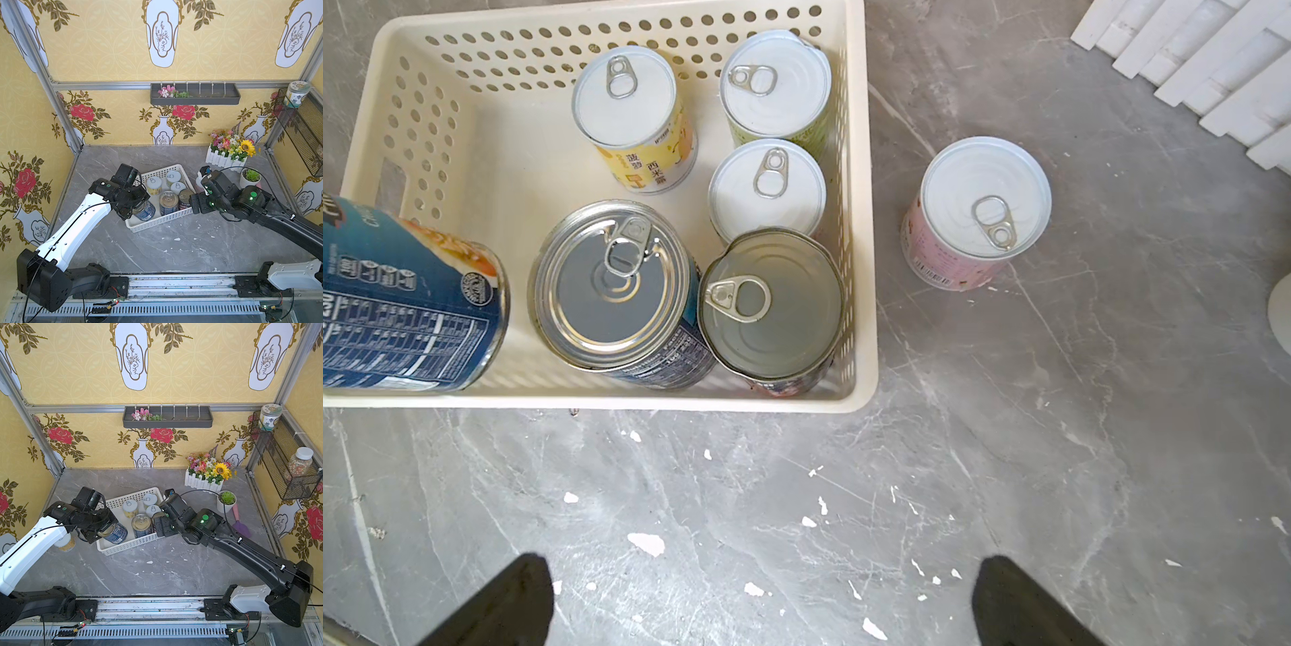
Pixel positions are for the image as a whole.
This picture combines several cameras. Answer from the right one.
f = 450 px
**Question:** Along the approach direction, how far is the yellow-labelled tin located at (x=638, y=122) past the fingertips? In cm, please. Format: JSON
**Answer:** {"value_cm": 27.2}

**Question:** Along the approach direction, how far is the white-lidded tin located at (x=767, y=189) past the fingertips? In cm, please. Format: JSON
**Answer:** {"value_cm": 23.3}

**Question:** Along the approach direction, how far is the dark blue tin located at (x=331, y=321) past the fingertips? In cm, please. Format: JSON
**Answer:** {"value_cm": 10.0}

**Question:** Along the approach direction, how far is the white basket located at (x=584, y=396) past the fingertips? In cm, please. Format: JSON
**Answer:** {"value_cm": 15.0}

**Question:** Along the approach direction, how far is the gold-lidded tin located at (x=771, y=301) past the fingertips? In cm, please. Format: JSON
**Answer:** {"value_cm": 14.4}

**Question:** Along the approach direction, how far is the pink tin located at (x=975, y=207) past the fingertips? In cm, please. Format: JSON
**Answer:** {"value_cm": 21.2}

